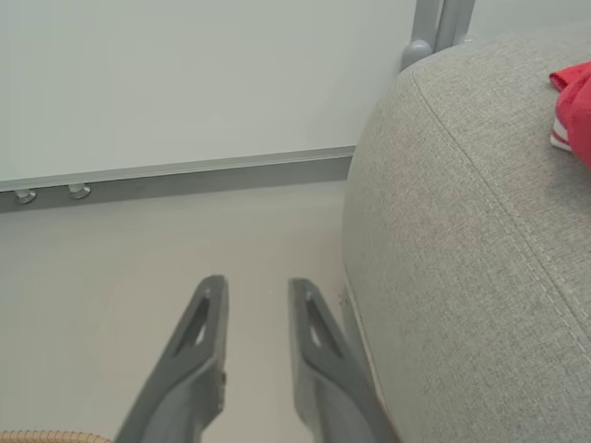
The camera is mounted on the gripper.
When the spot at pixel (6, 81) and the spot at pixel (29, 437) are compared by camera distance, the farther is the spot at pixel (6, 81).
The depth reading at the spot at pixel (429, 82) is 373 mm.
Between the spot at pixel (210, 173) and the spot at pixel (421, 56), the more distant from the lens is the spot at pixel (210, 173).
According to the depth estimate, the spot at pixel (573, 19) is 665 mm from the camera.
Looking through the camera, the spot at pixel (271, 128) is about 712 mm away.
